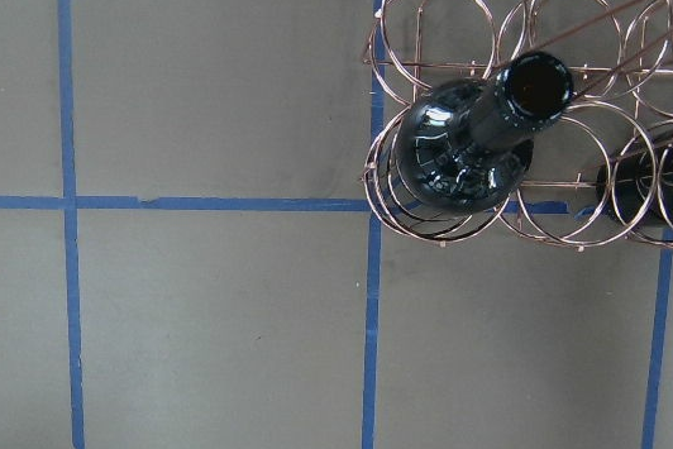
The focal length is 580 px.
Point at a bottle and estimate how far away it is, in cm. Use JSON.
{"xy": [464, 141], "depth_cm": 27.5}
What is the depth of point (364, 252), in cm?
47.2
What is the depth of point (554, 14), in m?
0.448
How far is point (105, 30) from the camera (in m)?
0.448
